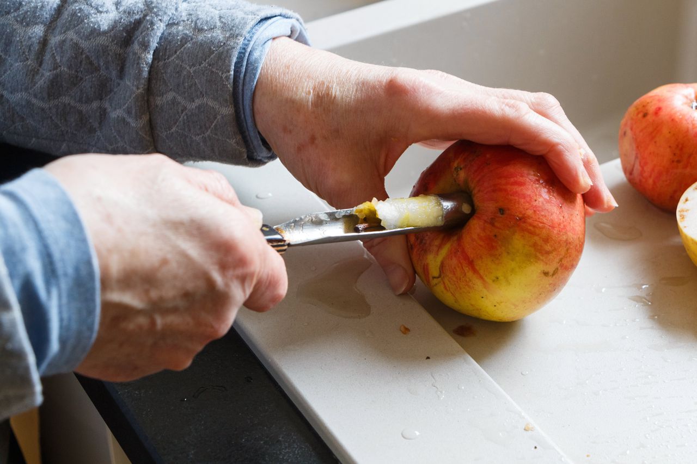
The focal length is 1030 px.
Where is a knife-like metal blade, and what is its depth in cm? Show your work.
Location: (350, 223)
Opposite edges: (266, 236), (473, 209)
Span in pixels = sqrt((473 - 266)**2 + (236 - 209)**2) = 209 px
Real span ~ 8.9 cm
Distance from the camera = focal length * real span / span in pixels = 1030 * 8.9 / 209 = 43.9 cm
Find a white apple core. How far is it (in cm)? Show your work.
Location: (406, 211)
Opposite edges: (354, 210), (442, 211)
Span in pixels = sqrt((442 - 354)**2 + (211 - 210)**2) = 88 px
Real span ~ 4.0 cm
Distance from the camera = focal length * real span / span in pixels = 1030 * 4.0 / 88 = 46.8 cm
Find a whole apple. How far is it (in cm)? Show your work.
Location: (499, 233)
Opposite edges: (499, 146), (499, 319)
Span in pixels = 319 - 146 = 173 px
Real span ~ 7.7 cm
Distance from the camera = focal length * real span / span in pixels = 1030 * 7.7 / 173 = 45.8 cm
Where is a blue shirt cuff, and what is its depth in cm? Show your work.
Location: (251, 75)
Opposite edges: (249, 160), (271, 17)
Span in pixels = sqrt((271 - 249)**2 + (160 - 17)**2) = 145 px
Real span ~ 7.2 cm
Distance from the camera = focal length * real span / span in pixels = 1030 * 7.2 / 145 = 51.1 cm
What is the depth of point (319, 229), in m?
0.435
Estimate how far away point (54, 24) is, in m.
0.523
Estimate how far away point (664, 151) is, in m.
0.548
